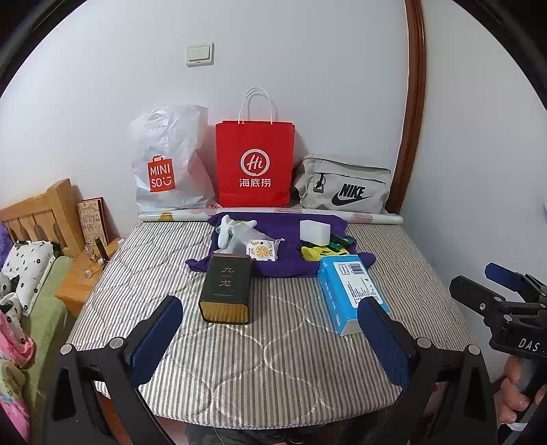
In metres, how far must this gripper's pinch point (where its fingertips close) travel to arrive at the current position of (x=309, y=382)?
0.233

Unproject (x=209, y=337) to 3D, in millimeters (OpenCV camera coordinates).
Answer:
(-101, 167, 314)

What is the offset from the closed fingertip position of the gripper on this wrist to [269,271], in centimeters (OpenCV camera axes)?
(0.0, 3.5, 29.4)

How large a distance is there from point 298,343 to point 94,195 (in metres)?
0.958

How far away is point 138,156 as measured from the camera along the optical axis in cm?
50.2

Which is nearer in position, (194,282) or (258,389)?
(258,389)

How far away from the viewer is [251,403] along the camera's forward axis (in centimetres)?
22.8

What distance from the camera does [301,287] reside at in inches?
16.64

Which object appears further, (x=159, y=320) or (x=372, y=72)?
(x=372, y=72)

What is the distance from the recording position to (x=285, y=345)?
313mm

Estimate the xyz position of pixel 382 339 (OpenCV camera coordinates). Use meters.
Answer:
(0.051, 0.047, 0.078)

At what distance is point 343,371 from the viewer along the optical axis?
0.894 ft

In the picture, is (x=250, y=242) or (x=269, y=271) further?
(x=250, y=242)

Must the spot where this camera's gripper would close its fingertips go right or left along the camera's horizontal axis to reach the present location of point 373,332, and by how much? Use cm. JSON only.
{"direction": "right", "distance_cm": 5.1}

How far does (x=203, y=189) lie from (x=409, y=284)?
0.631m

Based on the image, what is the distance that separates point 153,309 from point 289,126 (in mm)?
568

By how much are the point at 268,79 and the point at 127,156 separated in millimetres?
576

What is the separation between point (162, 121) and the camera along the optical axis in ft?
1.514

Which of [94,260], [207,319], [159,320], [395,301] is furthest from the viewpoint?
[94,260]

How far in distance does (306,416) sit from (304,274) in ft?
0.936

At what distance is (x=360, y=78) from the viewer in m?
0.542

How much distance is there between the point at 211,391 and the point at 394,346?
11.12 inches

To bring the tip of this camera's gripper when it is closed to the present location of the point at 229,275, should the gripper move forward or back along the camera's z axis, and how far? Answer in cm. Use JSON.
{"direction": "forward", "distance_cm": 22.1}

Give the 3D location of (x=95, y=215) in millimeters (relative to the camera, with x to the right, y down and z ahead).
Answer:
(-754, -96, 672)

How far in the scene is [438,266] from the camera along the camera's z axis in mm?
575

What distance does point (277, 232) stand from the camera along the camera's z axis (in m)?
0.568

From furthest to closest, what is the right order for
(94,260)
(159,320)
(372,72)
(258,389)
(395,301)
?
(94,260)
(372,72)
(395,301)
(258,389)
(159,320)
